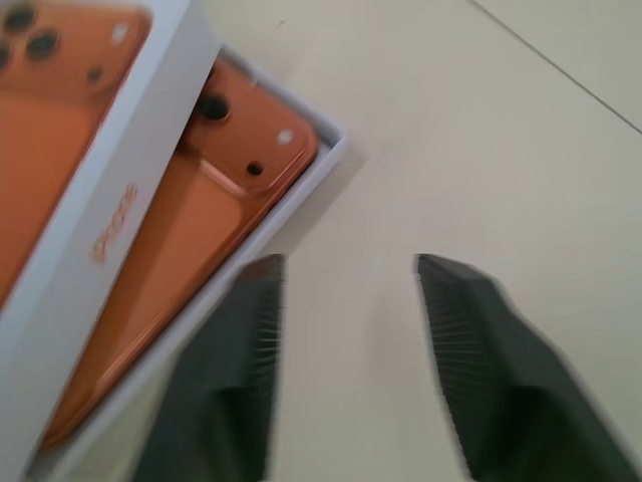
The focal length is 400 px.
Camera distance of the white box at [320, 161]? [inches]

approx. 7.1 inches

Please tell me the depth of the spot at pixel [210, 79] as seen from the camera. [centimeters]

approx. 17.7 centimeters

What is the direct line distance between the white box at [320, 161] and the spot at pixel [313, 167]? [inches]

approx. 0.2 inches

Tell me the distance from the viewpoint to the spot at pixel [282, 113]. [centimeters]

approx. 17.5 centimeters

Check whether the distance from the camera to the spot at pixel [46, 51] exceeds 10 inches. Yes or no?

no

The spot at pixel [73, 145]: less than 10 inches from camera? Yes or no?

yes

